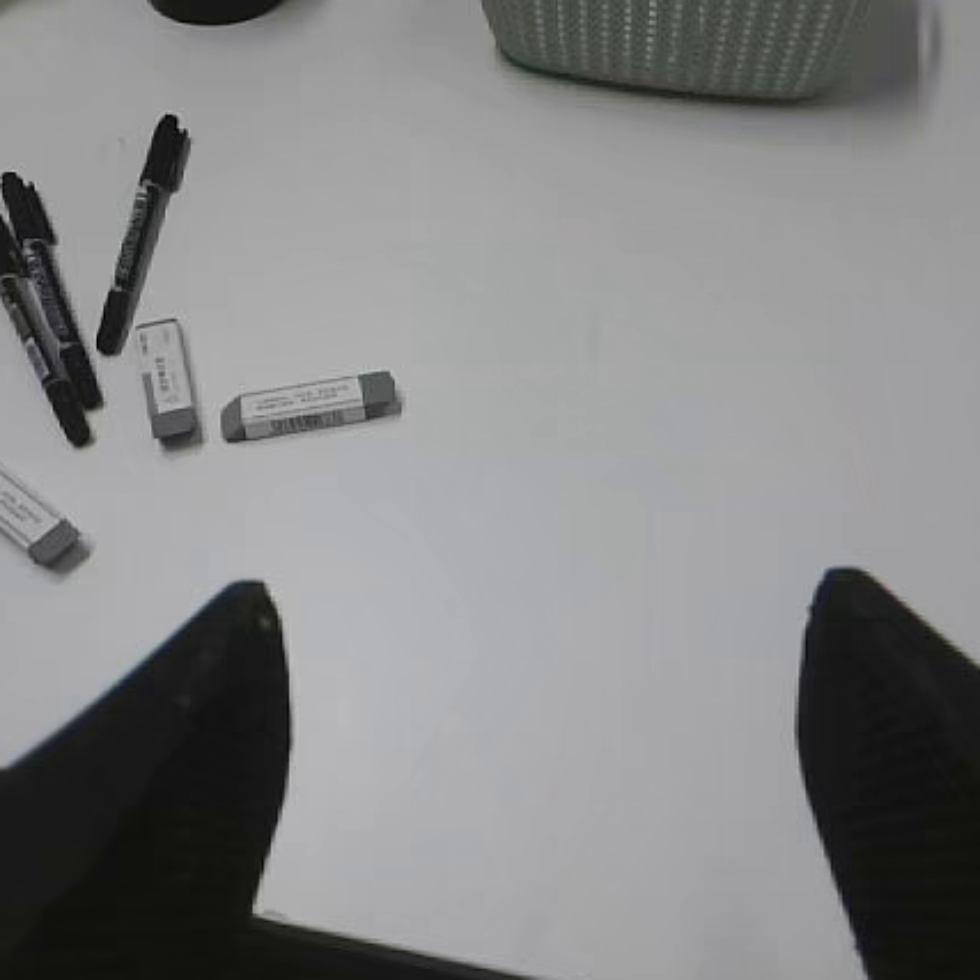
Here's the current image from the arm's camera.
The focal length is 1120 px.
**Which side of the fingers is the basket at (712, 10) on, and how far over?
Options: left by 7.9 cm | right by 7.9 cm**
right by 7.9 cm

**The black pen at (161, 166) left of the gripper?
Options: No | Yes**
Yes

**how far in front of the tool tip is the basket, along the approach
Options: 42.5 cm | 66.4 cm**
42.5 cm

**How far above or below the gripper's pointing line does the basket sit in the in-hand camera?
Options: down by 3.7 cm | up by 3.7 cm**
up by 3.7 cm

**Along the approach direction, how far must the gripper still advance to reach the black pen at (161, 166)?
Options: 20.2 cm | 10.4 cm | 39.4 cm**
39.4 cm

